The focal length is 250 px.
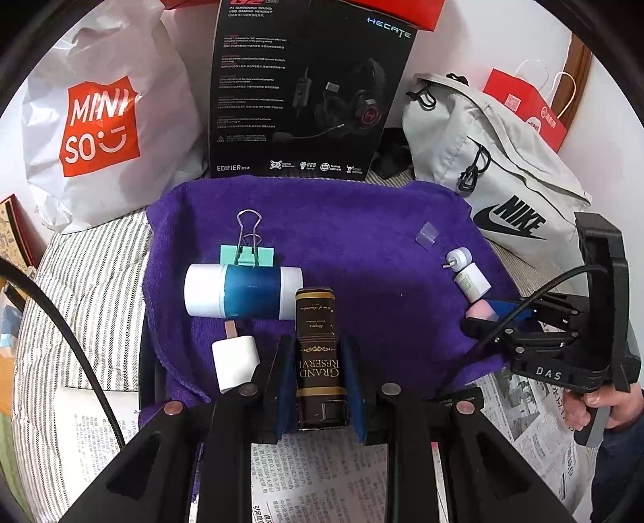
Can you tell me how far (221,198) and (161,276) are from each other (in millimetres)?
101

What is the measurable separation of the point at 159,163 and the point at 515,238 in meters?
0.470

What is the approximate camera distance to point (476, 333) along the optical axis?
18.2 centimetres

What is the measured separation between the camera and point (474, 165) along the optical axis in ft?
0.769

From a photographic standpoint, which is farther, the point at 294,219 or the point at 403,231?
the point at 403,231

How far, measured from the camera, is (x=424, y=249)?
0.828 ft

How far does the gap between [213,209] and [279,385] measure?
7.17 inches

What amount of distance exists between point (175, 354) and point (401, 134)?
430 millimetres

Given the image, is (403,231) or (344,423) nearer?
(344,423)

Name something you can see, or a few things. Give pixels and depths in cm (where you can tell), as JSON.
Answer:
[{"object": "black headset box", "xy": [306, 89], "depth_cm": 20.4}, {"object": "white charger", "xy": [236, 358], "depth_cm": 12.5}, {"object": "grey Nike bag", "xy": [495, 161], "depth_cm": 23.2}, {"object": "white Miniso bag", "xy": [101, 129]}, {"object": "purple towel", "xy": [362, 241], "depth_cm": 24.0}, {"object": "white-and-blue cylinder", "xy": [242, 292], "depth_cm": 14.6}]

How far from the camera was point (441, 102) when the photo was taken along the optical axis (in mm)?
240

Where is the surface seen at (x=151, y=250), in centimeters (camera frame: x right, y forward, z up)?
(-12.5, 15.4, 2.2)

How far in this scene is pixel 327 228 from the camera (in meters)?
0.240

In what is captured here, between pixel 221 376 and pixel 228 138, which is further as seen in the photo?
pixel 228 138

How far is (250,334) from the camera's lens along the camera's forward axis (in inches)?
6.34

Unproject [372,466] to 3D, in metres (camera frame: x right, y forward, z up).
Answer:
(0.035, 0.125, -0.122)

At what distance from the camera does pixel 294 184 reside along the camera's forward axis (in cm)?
22.7

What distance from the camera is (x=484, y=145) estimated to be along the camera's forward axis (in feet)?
0.736
